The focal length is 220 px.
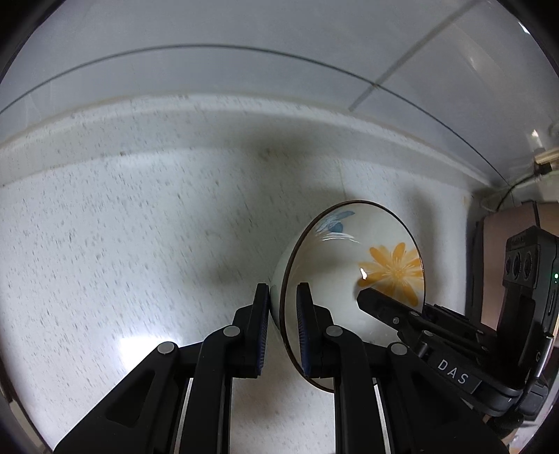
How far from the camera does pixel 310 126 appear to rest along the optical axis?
0.170m

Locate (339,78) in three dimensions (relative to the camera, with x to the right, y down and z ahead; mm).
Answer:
(44, -118, 125)

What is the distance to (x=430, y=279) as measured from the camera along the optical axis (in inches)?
8.72

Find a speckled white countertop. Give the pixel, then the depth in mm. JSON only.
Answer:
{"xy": [122, 244], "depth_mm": 124}

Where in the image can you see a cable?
[506, 195]

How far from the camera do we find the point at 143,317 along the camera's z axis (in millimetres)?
122

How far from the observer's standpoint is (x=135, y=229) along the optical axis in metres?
0.128

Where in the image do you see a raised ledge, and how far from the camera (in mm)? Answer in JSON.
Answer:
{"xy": [174, 118], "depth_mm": 134}

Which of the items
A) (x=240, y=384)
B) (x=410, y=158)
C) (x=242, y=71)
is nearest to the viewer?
(x=242, y=71)

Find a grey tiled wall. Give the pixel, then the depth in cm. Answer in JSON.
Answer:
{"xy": [244, 52], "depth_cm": 9.7}

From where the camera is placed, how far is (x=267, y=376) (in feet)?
0.474

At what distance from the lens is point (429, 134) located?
185mm

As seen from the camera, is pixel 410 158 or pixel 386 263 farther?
pixel 410 158

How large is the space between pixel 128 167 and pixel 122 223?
44 millimetres

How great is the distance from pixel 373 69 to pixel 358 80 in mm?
16

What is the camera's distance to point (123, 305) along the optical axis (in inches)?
4.64

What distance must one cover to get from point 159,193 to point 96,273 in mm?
78

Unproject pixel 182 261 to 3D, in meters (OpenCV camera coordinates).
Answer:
(-0.068, 0.017, 0.137)

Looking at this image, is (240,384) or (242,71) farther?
(240,384)

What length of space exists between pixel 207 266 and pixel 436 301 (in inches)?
11.01

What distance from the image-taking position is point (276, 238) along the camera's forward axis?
0.533 feet
